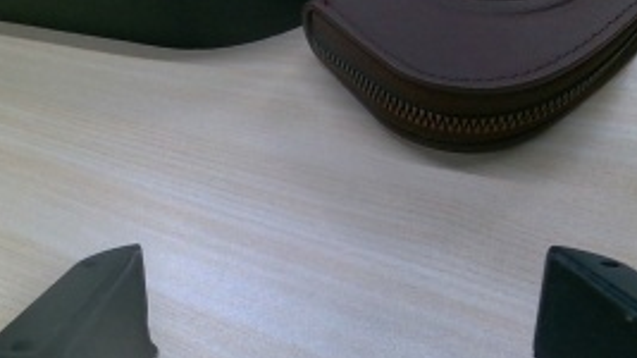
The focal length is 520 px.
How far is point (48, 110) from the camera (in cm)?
20.9
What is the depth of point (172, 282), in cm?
15.9
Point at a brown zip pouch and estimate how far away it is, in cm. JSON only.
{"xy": [468, 44], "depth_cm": 14.6}
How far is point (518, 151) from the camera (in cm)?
15.8
